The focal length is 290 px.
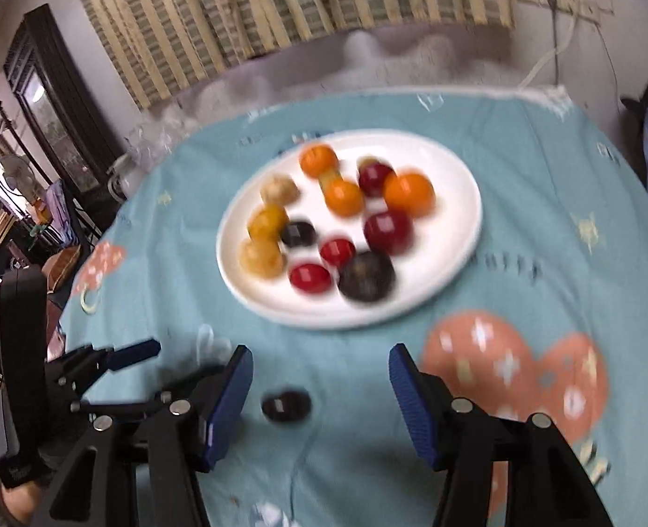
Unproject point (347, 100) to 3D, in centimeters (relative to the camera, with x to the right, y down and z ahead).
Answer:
(4.2, -29.4, 45.8)

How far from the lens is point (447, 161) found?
0.260 m

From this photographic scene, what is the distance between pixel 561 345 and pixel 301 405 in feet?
0.635

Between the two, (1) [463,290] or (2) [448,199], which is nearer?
(1) [463,290]

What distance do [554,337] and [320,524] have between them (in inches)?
8.22

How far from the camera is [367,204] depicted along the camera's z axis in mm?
286

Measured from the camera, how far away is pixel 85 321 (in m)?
0.320

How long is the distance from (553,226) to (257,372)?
29.2 cm

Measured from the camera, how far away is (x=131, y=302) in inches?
12.30

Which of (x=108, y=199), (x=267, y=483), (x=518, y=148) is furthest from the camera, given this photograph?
(x=108, y=199)

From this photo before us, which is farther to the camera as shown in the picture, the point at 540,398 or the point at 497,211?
the point at 497,211

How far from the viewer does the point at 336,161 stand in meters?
0.324

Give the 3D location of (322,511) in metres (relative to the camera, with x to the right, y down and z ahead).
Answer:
(-0.001, 0.161, 0.135)

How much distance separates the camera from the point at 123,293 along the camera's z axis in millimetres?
329

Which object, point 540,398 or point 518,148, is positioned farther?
point 518,148

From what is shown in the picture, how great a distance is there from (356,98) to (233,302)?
41.2 centimetres

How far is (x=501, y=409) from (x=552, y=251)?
140 mm

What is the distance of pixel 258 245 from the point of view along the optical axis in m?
0.243

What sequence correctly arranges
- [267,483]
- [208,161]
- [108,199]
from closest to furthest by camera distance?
[267,483], [208,161], [108,199]

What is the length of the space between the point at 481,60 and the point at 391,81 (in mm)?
332

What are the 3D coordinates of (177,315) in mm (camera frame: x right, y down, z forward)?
(-158, 54, 277)

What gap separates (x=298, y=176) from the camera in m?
0.344

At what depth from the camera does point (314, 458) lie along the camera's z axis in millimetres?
161
